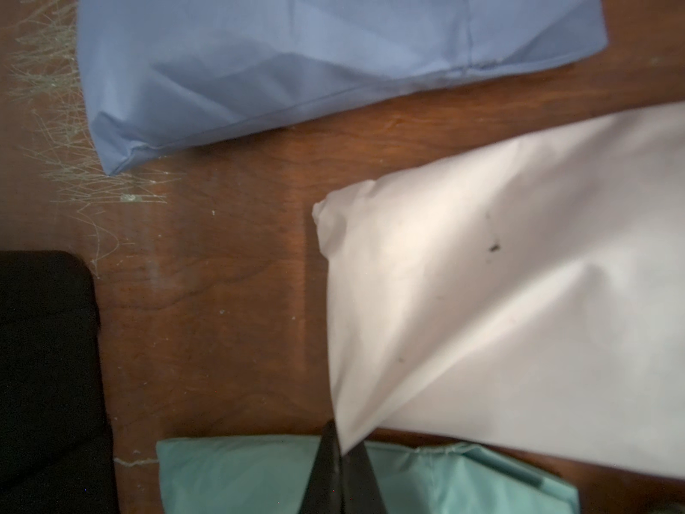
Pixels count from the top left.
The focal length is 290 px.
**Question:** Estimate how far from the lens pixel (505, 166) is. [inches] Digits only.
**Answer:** 3.3

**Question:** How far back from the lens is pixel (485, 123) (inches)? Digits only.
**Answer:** 3.5

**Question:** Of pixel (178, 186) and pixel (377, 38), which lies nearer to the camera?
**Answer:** pixel (377, 38)

